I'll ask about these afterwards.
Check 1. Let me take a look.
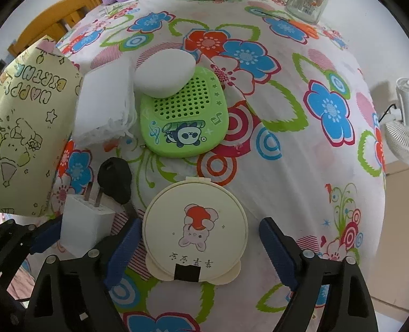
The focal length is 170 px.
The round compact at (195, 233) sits 105 mm from the camera.
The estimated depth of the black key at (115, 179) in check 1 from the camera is 119 mm.
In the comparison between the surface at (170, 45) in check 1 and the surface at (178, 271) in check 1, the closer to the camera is the surface at (178, 271) in check 1.
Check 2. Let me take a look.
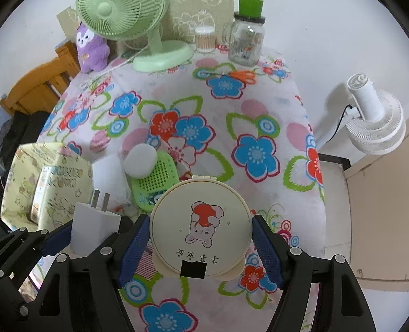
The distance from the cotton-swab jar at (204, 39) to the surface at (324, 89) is 516 mm.
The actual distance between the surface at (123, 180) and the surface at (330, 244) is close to 1266 mm.
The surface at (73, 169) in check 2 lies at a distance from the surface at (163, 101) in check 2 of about 215 mm.
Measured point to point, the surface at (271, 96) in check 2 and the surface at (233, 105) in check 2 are 95 mm apart.
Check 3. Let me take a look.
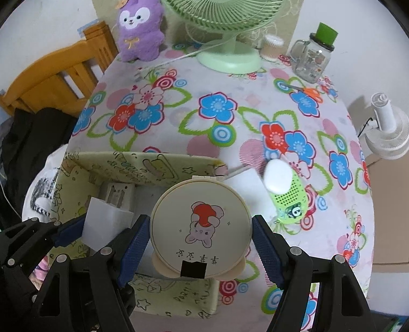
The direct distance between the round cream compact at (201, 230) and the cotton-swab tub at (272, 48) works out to 483 mm.
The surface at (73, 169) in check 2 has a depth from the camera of 184 mm.
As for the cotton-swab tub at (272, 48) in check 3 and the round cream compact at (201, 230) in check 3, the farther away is the cotton-swab tub.
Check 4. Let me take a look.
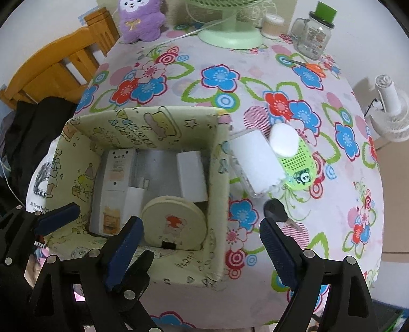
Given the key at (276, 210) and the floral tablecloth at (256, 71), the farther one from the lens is the floral tablecloth.
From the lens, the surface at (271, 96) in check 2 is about 314 mm away.
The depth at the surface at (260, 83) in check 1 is 145 mm.
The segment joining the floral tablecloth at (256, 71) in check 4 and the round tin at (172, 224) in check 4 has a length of 324 mm.
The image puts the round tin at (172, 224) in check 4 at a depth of 164 mm.
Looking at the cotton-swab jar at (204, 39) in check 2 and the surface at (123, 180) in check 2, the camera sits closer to the surface at (123, 180) in check 2.
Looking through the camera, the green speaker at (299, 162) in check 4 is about 224 mm away.
